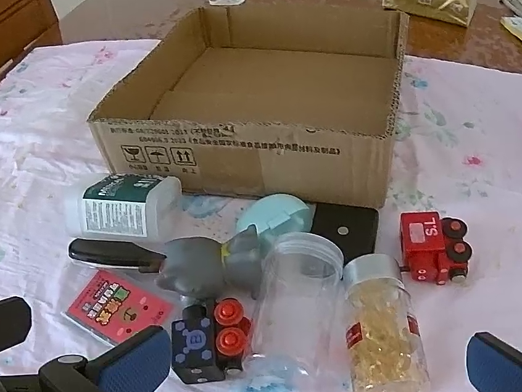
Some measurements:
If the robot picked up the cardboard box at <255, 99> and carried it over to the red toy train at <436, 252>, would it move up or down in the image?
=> down
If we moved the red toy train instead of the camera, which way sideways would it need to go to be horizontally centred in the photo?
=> left
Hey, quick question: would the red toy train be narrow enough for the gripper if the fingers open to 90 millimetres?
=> yes
